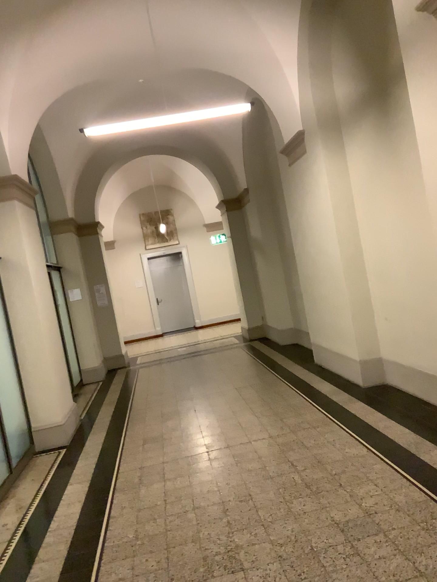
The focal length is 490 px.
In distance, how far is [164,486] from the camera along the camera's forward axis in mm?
3725

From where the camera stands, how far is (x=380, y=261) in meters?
4.84

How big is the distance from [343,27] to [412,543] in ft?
14.0

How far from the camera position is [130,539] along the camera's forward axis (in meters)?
3.06

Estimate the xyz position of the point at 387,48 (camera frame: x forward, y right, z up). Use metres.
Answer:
(4.00, 1.40, 1.96)

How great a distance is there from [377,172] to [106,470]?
368 centimetres

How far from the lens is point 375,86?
14.2 feet

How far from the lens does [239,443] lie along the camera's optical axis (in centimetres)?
434

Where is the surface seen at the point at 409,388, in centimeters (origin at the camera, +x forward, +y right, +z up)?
(482, 191, -103)

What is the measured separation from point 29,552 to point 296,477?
184 centimetres

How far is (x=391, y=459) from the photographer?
3.49m

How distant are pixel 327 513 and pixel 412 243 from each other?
2490 mm

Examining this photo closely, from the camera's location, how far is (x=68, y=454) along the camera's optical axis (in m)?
4.90

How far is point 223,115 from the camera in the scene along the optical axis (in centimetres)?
434

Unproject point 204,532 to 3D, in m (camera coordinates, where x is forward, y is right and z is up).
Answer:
(2.98, -0.08, -1.52)

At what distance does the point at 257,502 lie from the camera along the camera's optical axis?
127 inches
